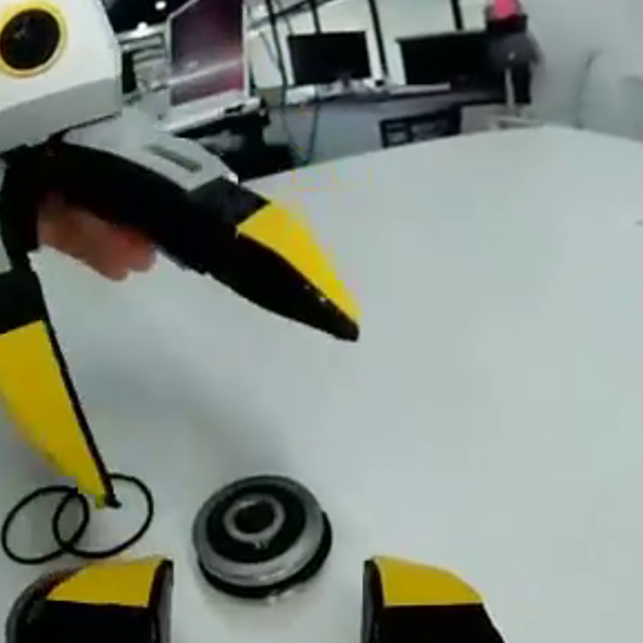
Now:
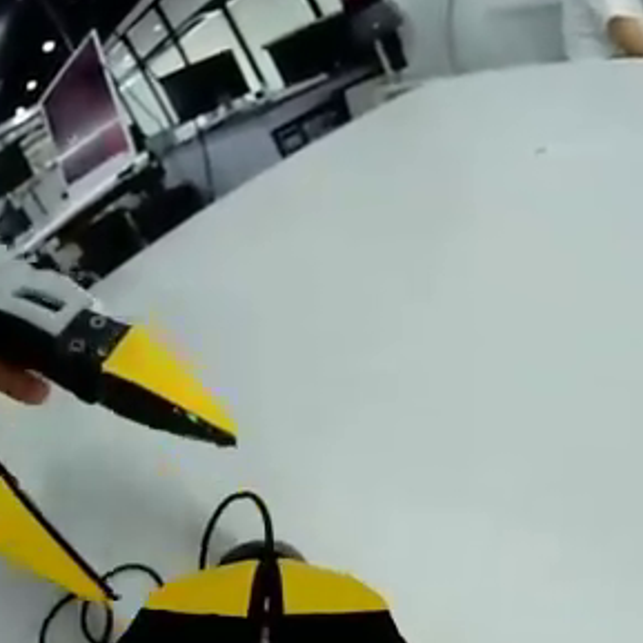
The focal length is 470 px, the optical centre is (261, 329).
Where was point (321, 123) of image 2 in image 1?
[430, 129]
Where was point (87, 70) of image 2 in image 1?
[226, 2]
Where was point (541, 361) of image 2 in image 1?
[588, 417]
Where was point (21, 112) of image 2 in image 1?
[142, 27]
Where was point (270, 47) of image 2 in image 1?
[403, 42]
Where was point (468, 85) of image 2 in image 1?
[585, 141]
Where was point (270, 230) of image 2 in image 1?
[358, 209]
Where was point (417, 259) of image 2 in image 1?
[495, 282]
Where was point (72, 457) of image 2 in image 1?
[98, 358]
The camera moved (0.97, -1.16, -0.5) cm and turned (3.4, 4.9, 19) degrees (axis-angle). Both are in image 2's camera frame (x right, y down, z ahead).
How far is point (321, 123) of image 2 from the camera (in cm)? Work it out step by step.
In image 1: (430, 129)
Lens distortion: too large to triangulate
Depth by eye ≈ 198.2 cm
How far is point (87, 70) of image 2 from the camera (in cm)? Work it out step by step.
In image 1: (226, 2)
Lens distortion: too large to triangulate
Depth by eye ≈ 64.8 cm
